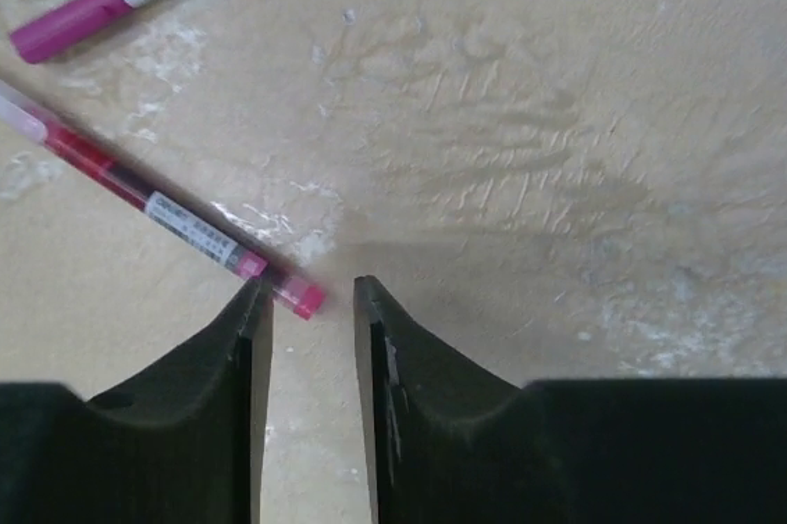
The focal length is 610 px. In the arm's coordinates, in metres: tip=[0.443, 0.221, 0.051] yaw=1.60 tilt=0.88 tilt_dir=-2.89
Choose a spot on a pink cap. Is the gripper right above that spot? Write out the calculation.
Pink cap: at (50, 34)
Where the gripper would land: (340, 292)
Offset right in the image ≈ -0.085 m
Offset up in the image ≈ 0.078 m
Image right, in the arm's axes = (cos(yaw), sin(yaw)) = (cos(1.60), sin(1.60)) = (-0.029, 1.000)
Image up, in the arm's axes = (-sin(yaw), cos(yaw)) = (-1.000, -0.029)
Move = offset right · image right + offset up · image up = -0.085 · (-0.029, 1.000) + 0.078 · (-1.000, -0.029) = (-0.076, -0.087) m
New position = tip + move = (0.443, 0.221) + (-0.076, -0.087) = (0.367, 0.134) m
Length of the move = √((-0.076)² + (-0.087)²) = 0.116 m
Lined up (within 0.02 m)? 0.116 ≥ 0.02, so no
